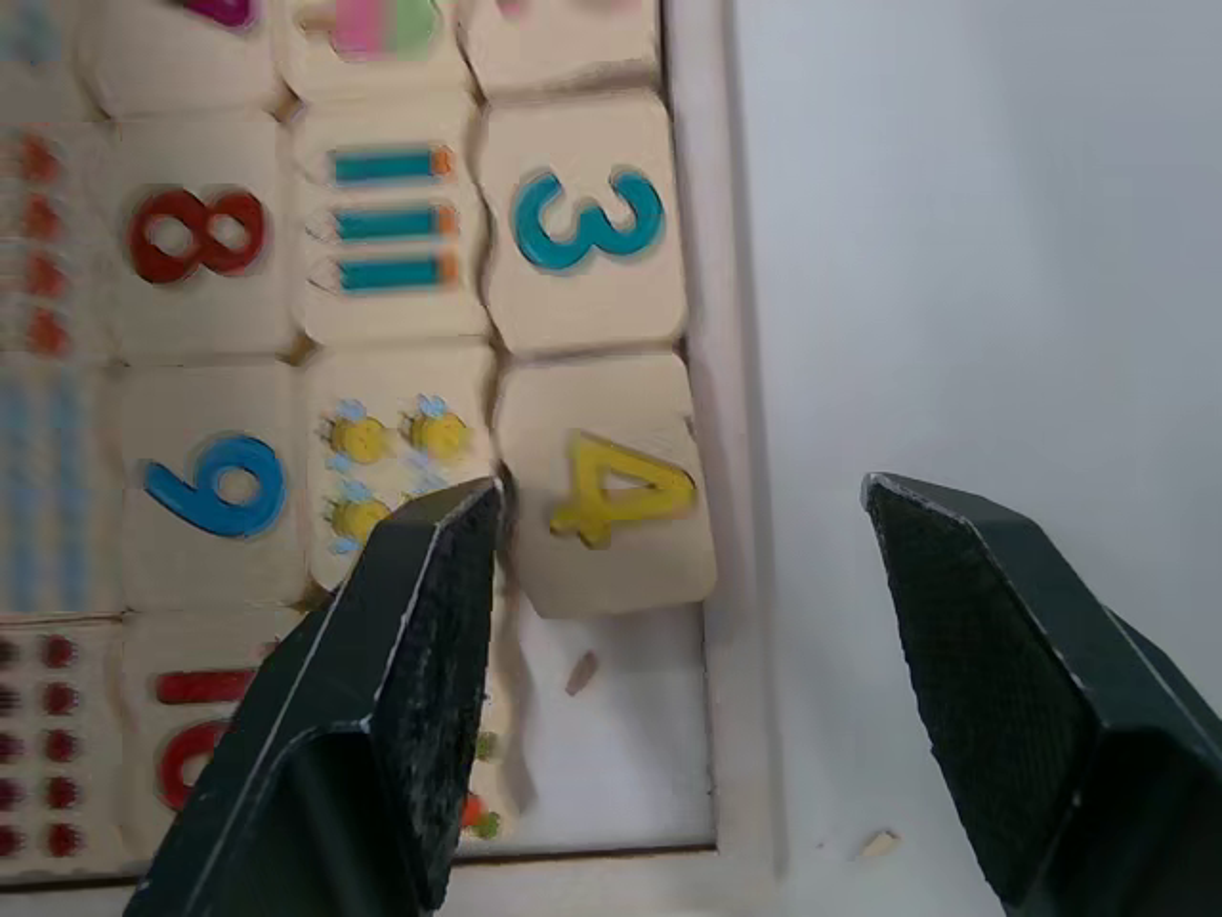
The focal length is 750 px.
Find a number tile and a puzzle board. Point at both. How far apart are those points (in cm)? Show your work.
Number tile: at (596, 440), depth ≈ 10.9 cm
Puzzle board: at (379, 291), depth ≈ 10.9 cm
Difference in the image plane ≈ 3.9 cm
Depth difference = 10.9 - 10.9 = 0.0 cm
Total distance = √(difference in the image plane² + depth difference²) = √(3.9² + 0.0²) = 3.9 cm
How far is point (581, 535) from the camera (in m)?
0.109
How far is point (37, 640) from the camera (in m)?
0.110
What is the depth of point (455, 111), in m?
0.109
